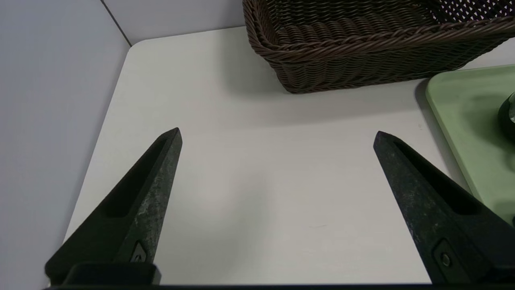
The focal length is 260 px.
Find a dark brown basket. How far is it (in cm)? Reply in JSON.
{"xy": [333, 43], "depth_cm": 24.4}
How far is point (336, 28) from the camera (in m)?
0.390
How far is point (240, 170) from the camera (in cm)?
30.0
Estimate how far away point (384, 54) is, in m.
0.263
